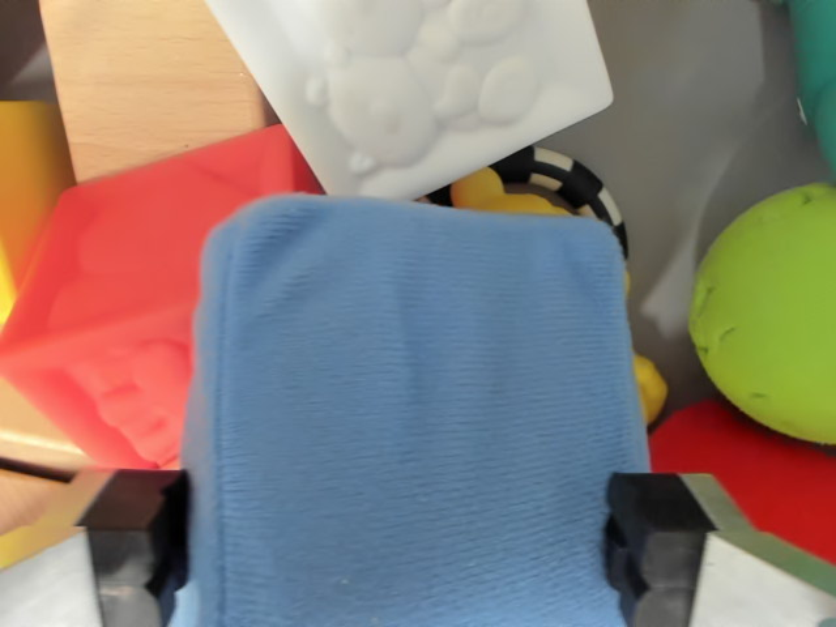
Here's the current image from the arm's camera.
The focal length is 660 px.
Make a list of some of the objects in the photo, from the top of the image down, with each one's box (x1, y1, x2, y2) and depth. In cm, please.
1. white embossed block: [208, 0, 613, 199], 11.7 cm
2. wooden block: [40, 0, 269, 182], 14.8 cm
3. yellow block: [0, 102, 73, 325], 15.0 cm
4. red rubber block: [0, 125, 320, 468], 11.9 cm
5. black and white ring: [491, 146, 628, 257], 17.0 cm
6. yellow plastic toy: [451, 169, 669, 425], 15.8 cm
7. green ball: [690, 184, 836, 444], 14.2 cm
8. wooden block: [0, 379, 90, 473], 16.7 cm
9. red rubber block: [651, 401, 836, 563], 15.1 cm
10. wooden block: [0, 470, 67, 536], 18.0 cm

